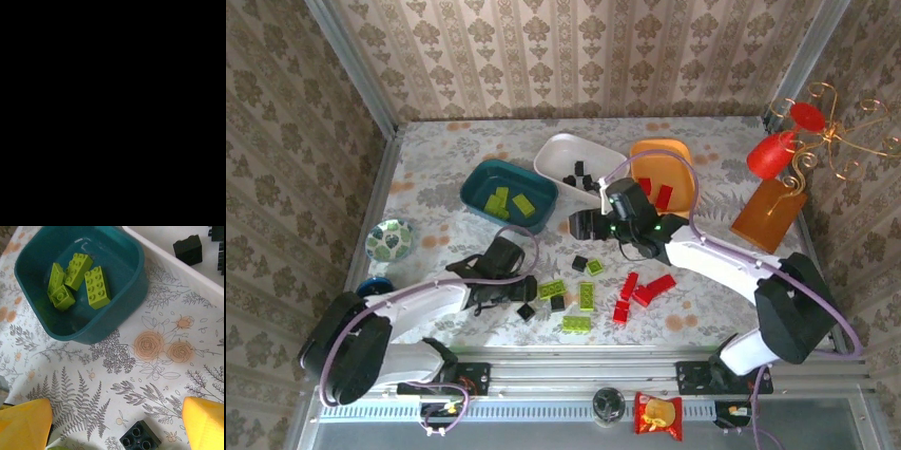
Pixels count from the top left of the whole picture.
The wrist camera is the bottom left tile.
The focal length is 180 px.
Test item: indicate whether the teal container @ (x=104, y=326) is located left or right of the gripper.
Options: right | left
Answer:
left
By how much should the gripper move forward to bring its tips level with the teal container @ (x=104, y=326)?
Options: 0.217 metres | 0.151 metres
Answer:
0.151 metres
